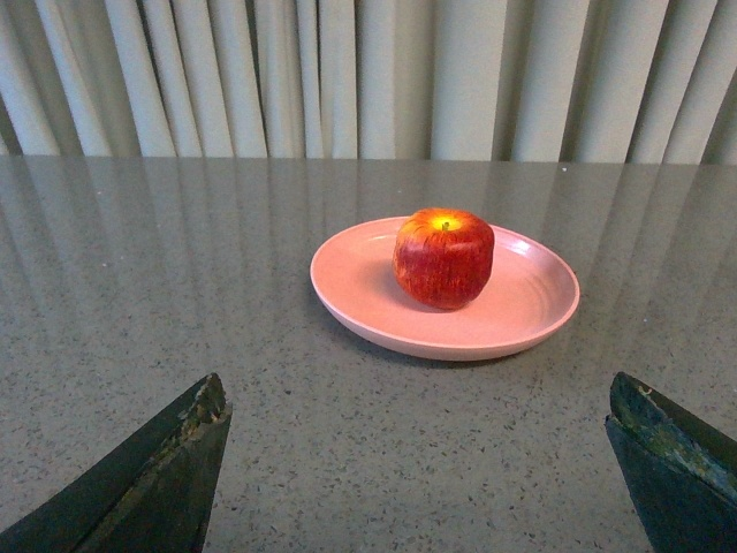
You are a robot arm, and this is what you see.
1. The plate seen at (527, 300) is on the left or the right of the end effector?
Right.
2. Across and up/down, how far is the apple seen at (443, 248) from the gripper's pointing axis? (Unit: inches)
1.6 inches to the right, 2.4 inches down.
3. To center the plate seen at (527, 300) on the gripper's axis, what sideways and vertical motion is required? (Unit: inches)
4.4 inches to the right, 4.6 inches down.
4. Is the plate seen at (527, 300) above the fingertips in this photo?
Yes.
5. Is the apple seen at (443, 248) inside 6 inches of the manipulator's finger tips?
No.
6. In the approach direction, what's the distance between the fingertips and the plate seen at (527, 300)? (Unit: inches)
~8.6 inches.
